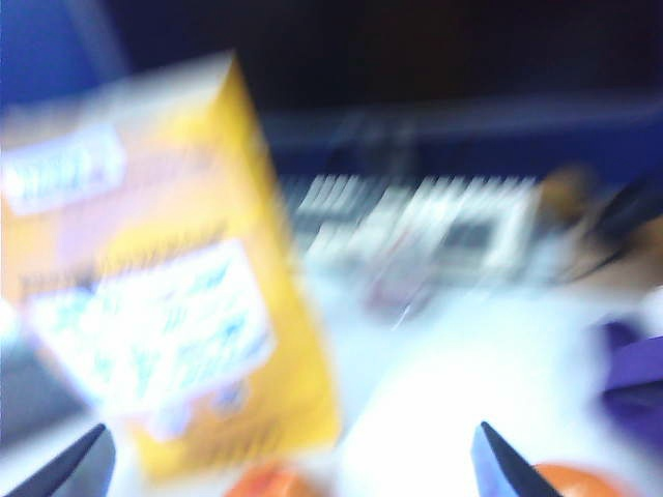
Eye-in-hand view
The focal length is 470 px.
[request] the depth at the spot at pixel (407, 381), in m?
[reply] Roughly 0.416 m.
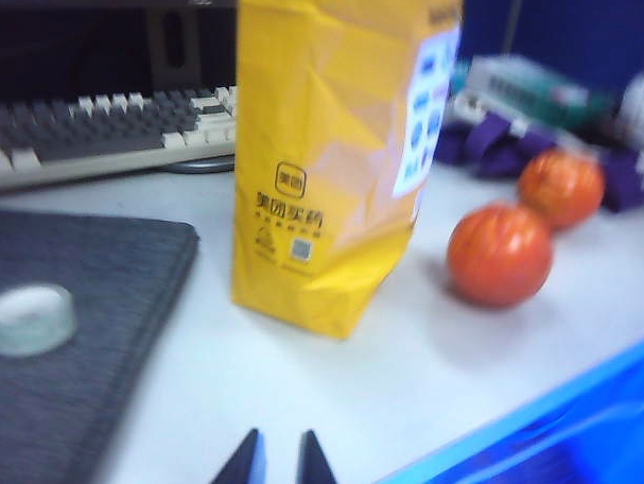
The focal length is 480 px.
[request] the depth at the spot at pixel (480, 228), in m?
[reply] Roughly 0.352 m.
